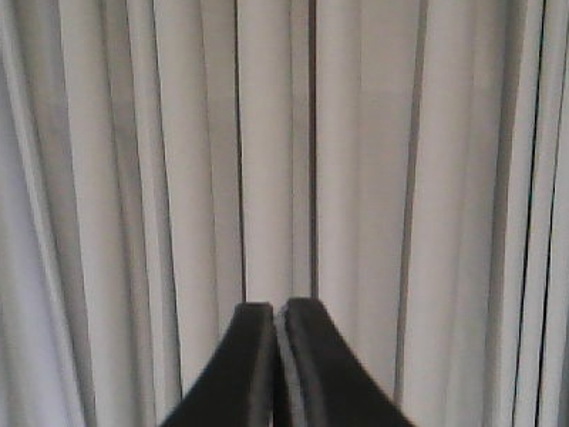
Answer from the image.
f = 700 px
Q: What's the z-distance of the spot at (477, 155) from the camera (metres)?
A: 1.026
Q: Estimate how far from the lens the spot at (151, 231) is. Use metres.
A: 1.029
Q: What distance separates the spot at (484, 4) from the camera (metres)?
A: 0.949
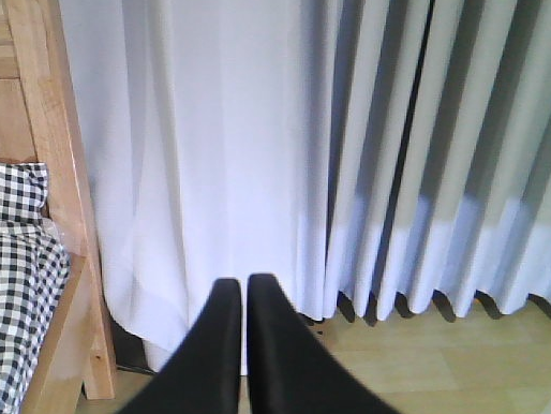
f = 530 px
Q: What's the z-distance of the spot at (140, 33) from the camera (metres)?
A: 0.922
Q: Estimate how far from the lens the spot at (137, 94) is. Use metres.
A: 0.967
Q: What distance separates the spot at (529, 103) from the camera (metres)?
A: 1.140
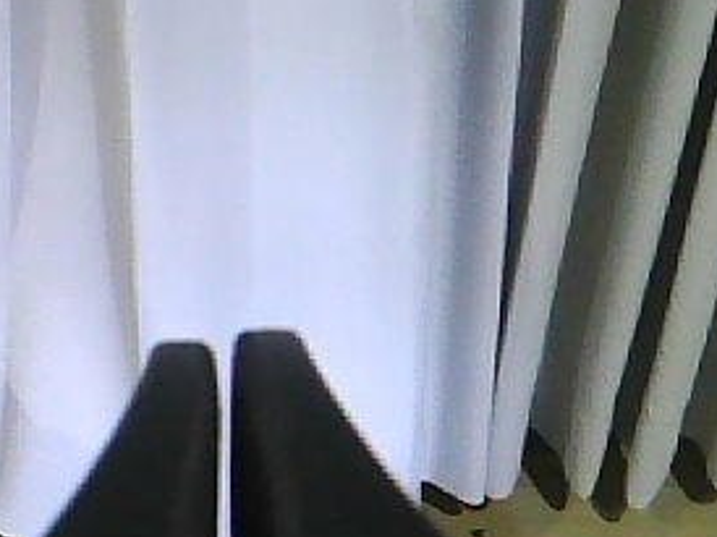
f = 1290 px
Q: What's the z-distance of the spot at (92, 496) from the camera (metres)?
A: 0.091
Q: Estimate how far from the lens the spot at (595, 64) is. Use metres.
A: 1.098
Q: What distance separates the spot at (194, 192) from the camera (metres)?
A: 0.961
